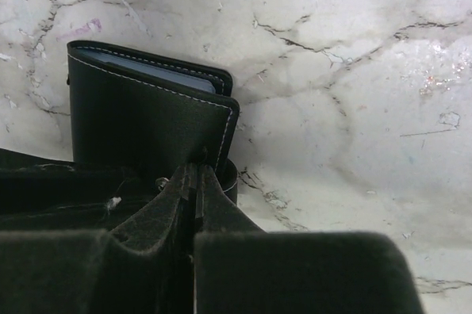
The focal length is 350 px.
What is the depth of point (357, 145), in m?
0.143
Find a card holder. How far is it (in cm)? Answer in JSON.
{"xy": [155, 109], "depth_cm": 14.4}
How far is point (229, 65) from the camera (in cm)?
14.2
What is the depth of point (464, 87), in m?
0.121
